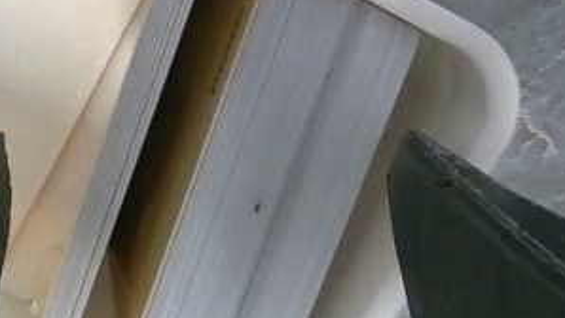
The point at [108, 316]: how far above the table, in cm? 4.9cm
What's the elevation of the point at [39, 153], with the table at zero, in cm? 0.0cm
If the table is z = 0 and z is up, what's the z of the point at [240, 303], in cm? 5.6cm
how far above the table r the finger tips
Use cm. 5.8cm
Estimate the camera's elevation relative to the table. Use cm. 20.2cm
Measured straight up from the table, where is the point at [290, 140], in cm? 5.5cm
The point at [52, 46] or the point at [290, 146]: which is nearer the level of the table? the point at [52, 46]
